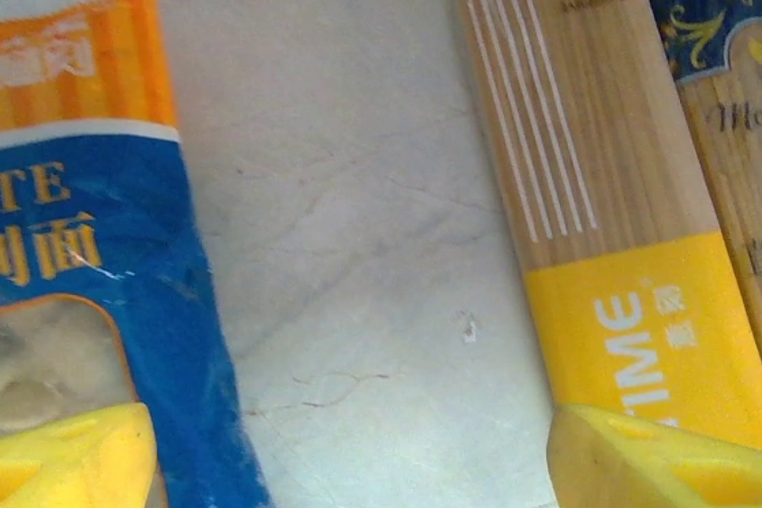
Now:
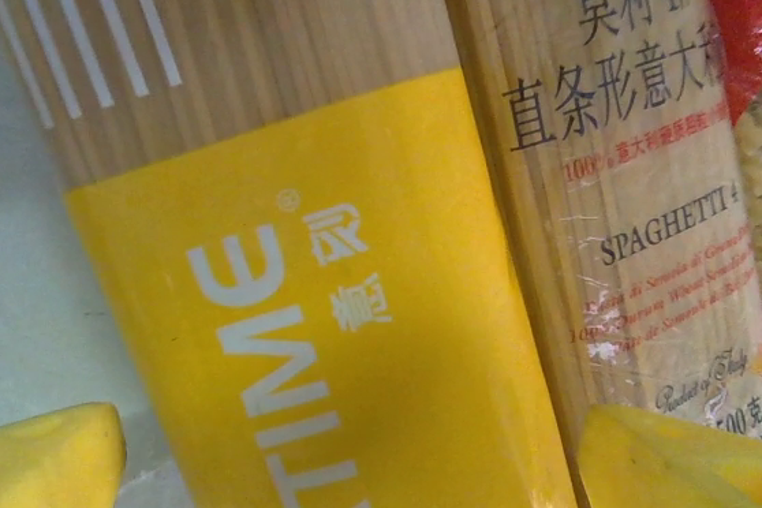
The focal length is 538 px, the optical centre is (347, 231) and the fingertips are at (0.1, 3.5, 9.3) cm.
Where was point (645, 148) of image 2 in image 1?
out of view
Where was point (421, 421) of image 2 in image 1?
[712, 400]
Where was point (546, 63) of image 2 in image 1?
out of view
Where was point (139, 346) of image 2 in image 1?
[561, 346]
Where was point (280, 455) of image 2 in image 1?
[634, 410]
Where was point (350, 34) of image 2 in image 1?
[670, 214]
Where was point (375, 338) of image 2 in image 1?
[688, 352]
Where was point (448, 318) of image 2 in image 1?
[725, 348]
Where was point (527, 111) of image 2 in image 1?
[758, 256]
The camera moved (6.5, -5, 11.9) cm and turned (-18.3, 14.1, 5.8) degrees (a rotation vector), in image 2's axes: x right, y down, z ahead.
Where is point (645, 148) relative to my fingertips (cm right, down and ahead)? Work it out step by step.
In image 1: out of view, so can't triangulate
Depth ~ 11.5 cm
Right of the camera = (x - centre x) * depth / focal length = (645 - 347) * 11.5 / 538 = 6.4 cm
Down from the camera = (y - centre y) * depth / focal length = (148 - 231) * 11.5 / 538 = -1.8 cm
Offset = (right, down, depth) - fingertips = (6.4, -1.8, 11.5) - (0.1, 3.5, 9.3) = (6.3, -5.3, 2.2) cm
Between the fingers? no
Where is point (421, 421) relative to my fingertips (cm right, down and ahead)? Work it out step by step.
In image 1: (712, 400)
Lens distortion: small
Without the rotation = (712, 400) rotated by (18.3, -14.1, -5.8) degrees = (539, 188)
Disparity in y = 188 - 421 = -233 px
Pixels from centre = 188 - 231 = -43 px
Depth = (focal length * move down - pixels from centre * move ahead) / disparity = (538 * (-5) - (-43) * 11.9) / (-233) = (-2690 - (-511.7)) / (-233) = -2178.3 / (-233) = 9.3 cm
Right of the camera = (x - centre x) * depth / focal length = (421 - 347) * 9.3 / 538 = 1.3 cm
Down from the camera = (y - centre y) * depth / focal length = (421 - 231) * 9.3 / 538 = 3.3 cm
Offset = (right, down, depth) - fingertips = (1.3, 3.3, 9.3) - (0.1, 3.5, 9.3) = (1.2, -0.2, 0.0) cm
Between the fingers? yes
